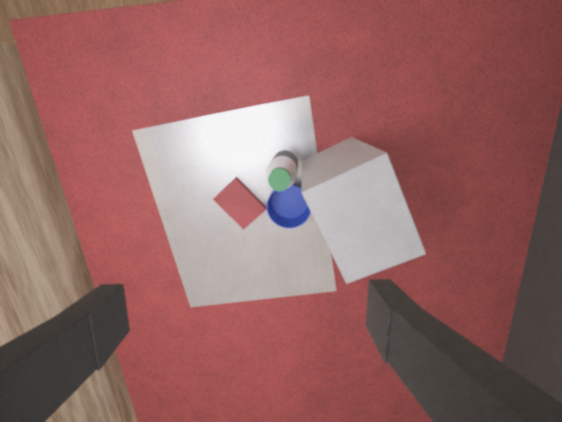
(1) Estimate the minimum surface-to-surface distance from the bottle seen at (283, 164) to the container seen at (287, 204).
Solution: 0.9 cm
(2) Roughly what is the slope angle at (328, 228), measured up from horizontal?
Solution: 0°
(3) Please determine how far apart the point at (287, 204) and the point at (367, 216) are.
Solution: 24.2 cm
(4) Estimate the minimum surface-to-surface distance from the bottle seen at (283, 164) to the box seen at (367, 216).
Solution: 0.6 cm
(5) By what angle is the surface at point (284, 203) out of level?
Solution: 0°
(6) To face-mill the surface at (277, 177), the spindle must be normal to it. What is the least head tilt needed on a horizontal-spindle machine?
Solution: 90°
